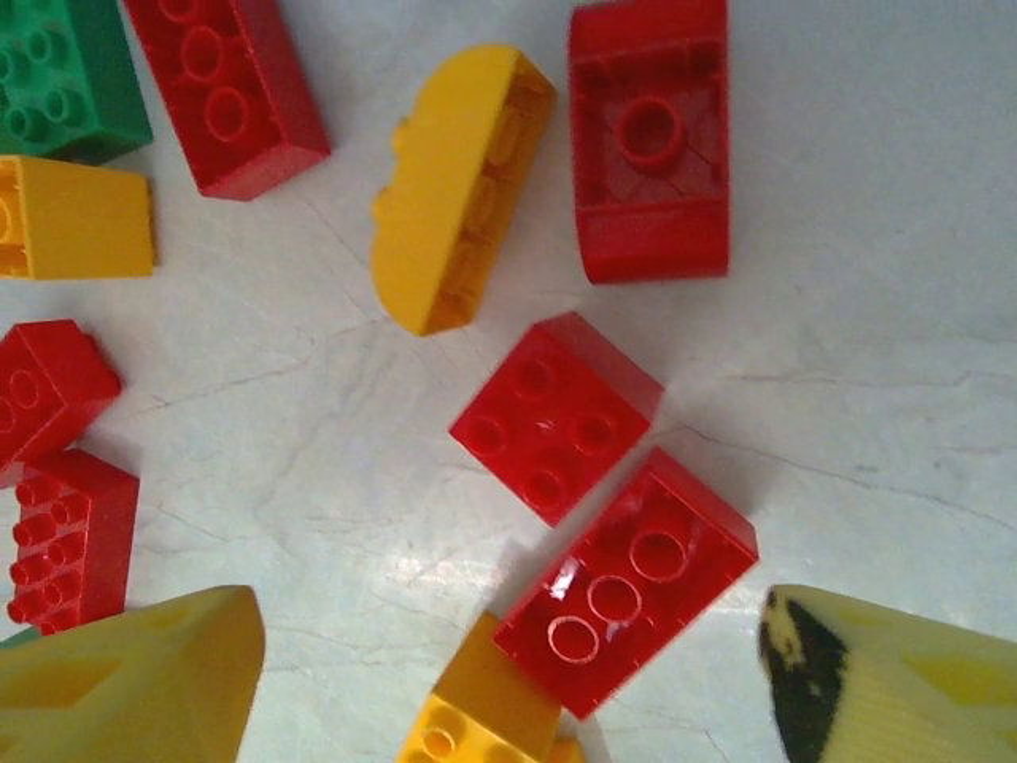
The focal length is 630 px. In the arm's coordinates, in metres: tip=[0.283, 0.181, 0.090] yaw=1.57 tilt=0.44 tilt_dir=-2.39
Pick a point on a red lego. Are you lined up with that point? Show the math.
Red lego: pixel (665, 547)
Where the gripper would land: (569, 521)
Offset right in the picture: about 0.018 m
Offset up in the picture: about -0.011 m
Picture right, in the arm's axes = (cos(yaw), sin(yaw)) = (cos(1.57), sin(1.57)) = (0.001, 1.000)
Picture up, in the arm's axes = (-sin(yaw), cos(yaw)) = (-1.000, 0.001)
Move = offset right * picture right + offset up * picture up = 0.018 * (0.001, 1.000) + (-0.011) * (-1.000, 0.001) = (0.011, 0.018) m
New position = tip + move = (0.283, 0.181) + (0.011, 0.018) = (0.294, 0.199) m
Distance to move = sqrt(0.011^2 + 0.018^2) = 0.021 m
Lined up (within 0.02 m)? 0.021 >= 0.02, so no
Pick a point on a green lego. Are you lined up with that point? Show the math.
Green lego: pixel (72, 107)
Where the gripper would land: (569, 521)
Offset right in the picture: about -0.146 m
Offset up in the picture: about 0.102 m
Picture right, in the arm's axes = (cos(yaw), sin(yaw)) = (cos(1.57), sin(1.57)) = (0.001, 1.000)
Picture up, in the arm's axes = (-sin(yaw), cos(yaw)) = (-1.000, 0.001)
Move = offset right * picture right + offset up * picture up = -0.146 * (0.001, 1.000) + 0.102 * (-1.000, 0.001) = (-0.102, -0.146) m
New position = tip + move = (0.283, 0.181) + (-0.102, -0.146) = (0.181, 0.035) m
Distance to move = sqrt((-0.102)^2 + (-0.146)^2) = 0.178 m
Lined up (within 0.02 m)? 0.178 >= 0.02, so no
